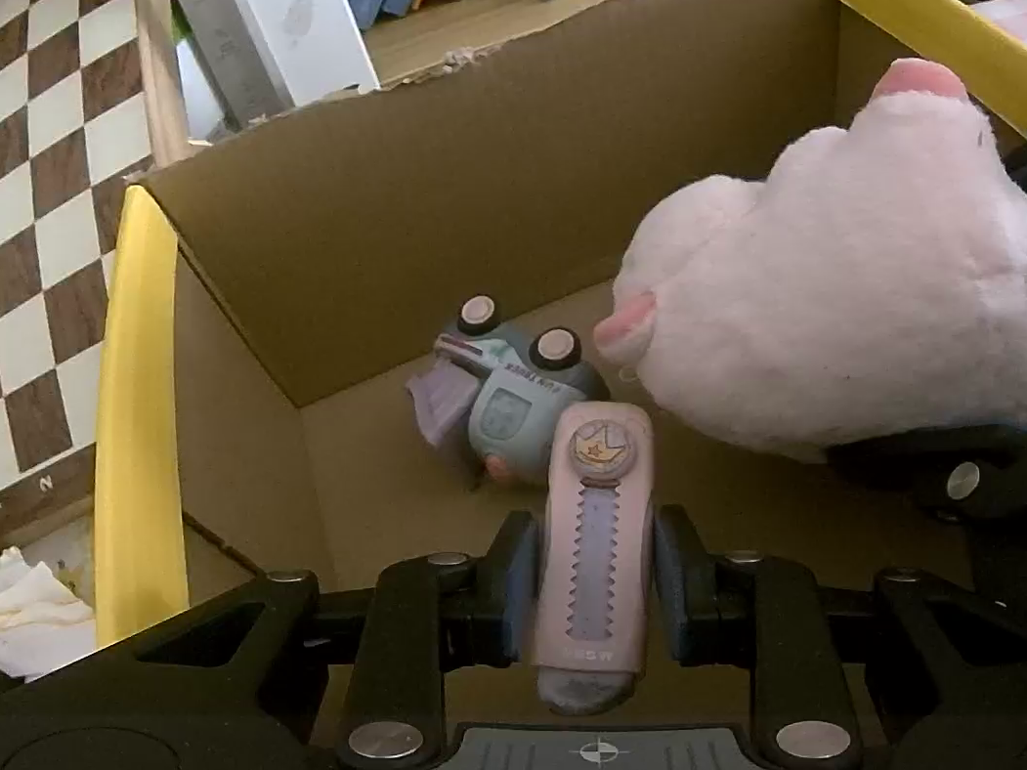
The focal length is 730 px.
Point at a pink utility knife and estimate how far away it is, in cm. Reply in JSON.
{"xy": [591, 621], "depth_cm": 13.6}
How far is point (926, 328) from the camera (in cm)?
11.9
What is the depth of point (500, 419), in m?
0.20
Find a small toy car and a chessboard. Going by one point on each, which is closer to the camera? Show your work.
Small toy car: pixel (493, 392), depth ≈ 20.7 cm
Chessboard: pixel (49, 83), depth ≈ 22.8 cm
Comparison: 20.7 < 22.8
Answer: small toy car
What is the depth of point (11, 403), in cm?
20.5
